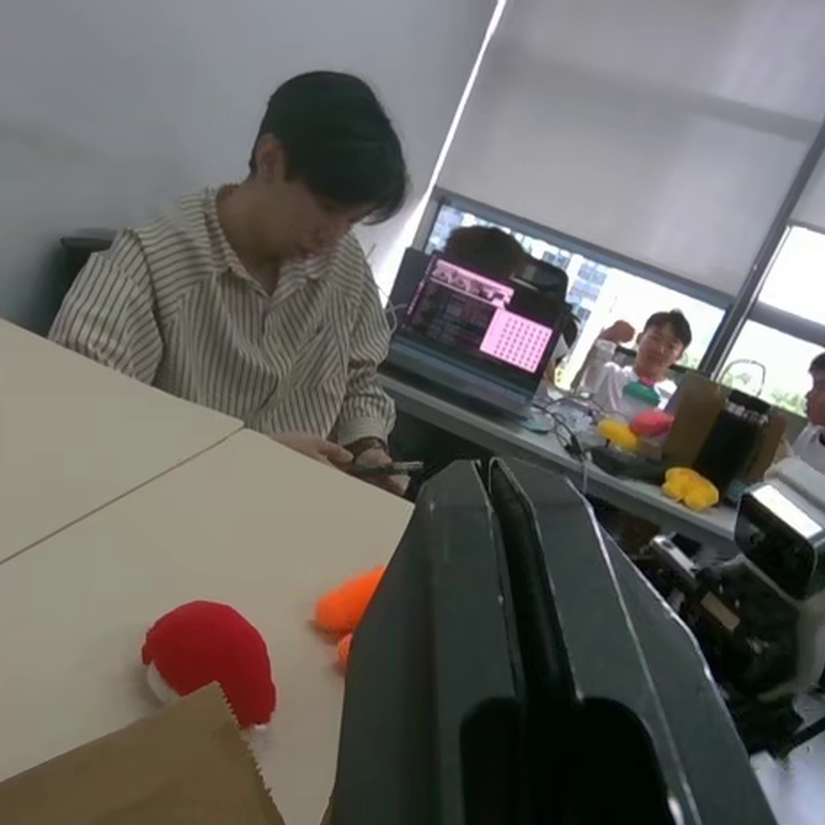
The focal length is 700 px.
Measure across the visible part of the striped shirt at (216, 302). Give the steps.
Real span ≈ 46.2 cm
Edge pixels: (90, 261), (382, 358)
Apparent span = √((382 - 90)² + (358 - 261)²) = 308 px
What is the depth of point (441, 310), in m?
1.53
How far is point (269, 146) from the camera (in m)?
0.90
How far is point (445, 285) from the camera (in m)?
1.52
